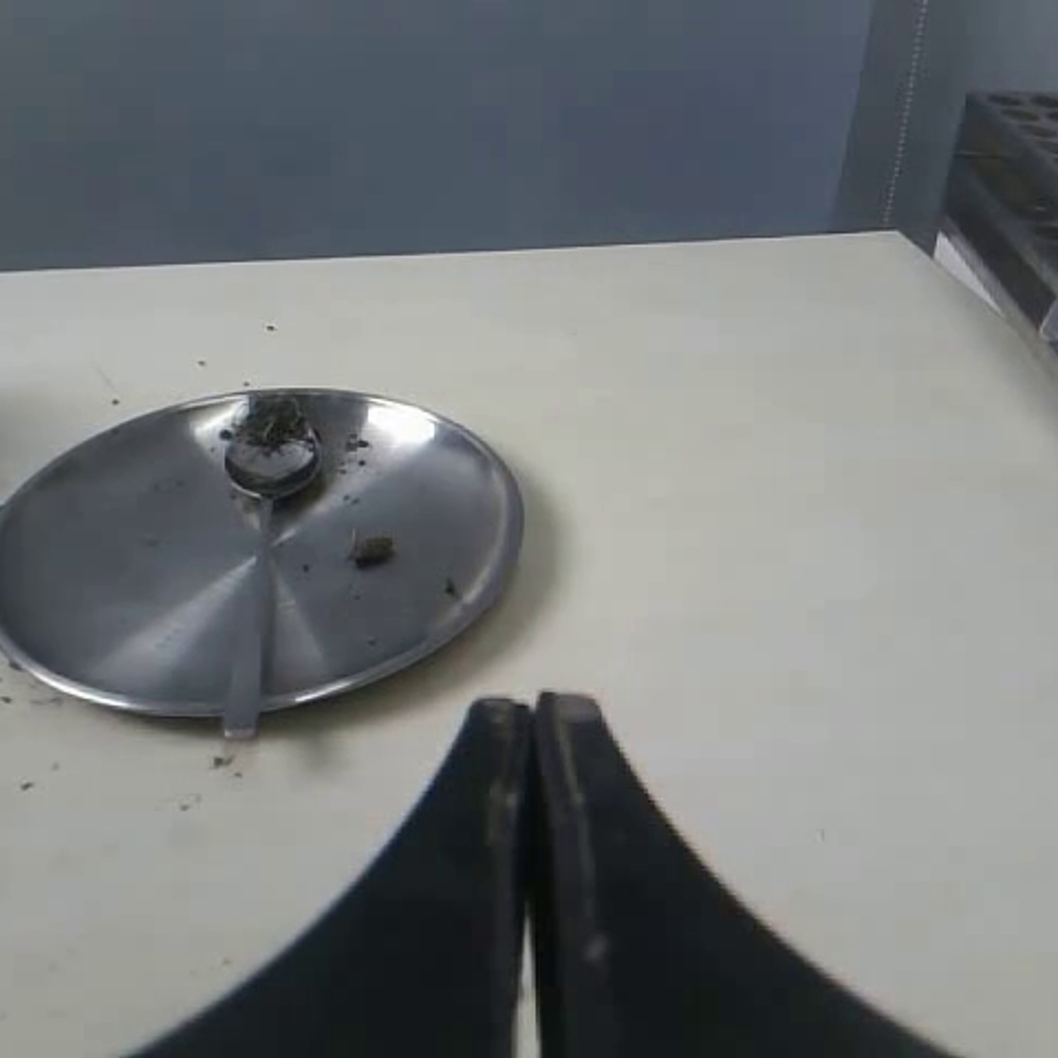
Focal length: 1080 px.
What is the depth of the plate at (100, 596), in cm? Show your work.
Physical span ≈ 19.9 cm
Edge pixels: (7, 654), (492, 450)
Span in pixels = sqrt((492 - 7)^2 + (654 - 450)^2) = 526 px
Distance = focal length * physical span / span in pixels = 1080 * 19.9 / 526 = 40.9 cm
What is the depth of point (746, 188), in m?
0.971
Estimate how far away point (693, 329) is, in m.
0.607
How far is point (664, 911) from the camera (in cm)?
7.6
